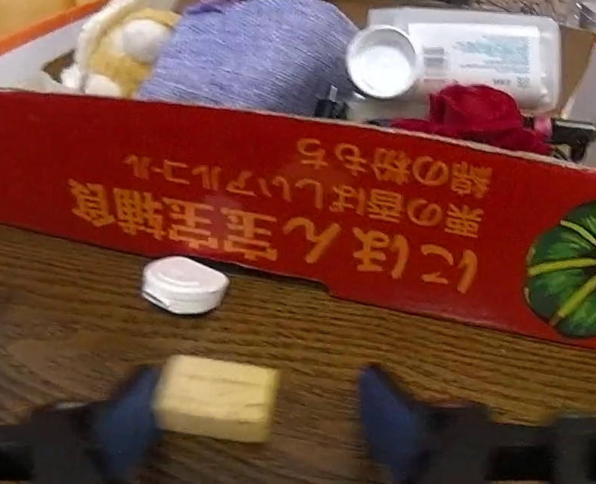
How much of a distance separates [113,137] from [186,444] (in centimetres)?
10.6

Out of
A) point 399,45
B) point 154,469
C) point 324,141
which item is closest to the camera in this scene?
point 154,469

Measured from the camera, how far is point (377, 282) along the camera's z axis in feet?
0.635

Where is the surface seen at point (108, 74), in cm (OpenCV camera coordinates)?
(-8.5, -7.6, 23.6)

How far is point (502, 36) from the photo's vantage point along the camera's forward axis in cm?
21.0

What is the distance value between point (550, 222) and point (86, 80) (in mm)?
212

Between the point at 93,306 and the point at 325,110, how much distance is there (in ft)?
0.406

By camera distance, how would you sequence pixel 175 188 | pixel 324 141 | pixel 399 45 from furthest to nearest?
pixel 399 45
pixel 175 188
pixel 324 141

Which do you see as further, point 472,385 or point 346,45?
point 346,45

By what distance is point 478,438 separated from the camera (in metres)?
0.083

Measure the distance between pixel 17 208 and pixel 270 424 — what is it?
14.9 centimetres

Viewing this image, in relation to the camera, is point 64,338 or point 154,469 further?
point 64,338

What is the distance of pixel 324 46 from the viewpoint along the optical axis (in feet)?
0.755

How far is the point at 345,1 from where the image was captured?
0.346 m

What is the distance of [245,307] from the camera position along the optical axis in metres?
0.200

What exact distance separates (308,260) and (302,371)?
0.040 metres

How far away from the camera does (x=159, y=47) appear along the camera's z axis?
8.96 inches

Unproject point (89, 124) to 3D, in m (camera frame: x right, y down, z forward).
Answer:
(-0.072, -0.041, 0.185)

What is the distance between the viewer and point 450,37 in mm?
216

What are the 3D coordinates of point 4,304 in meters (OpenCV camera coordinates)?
(-0.112, 0.024, 0.195)

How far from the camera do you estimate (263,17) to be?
0.219 meters

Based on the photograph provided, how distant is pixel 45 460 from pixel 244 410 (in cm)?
7.2
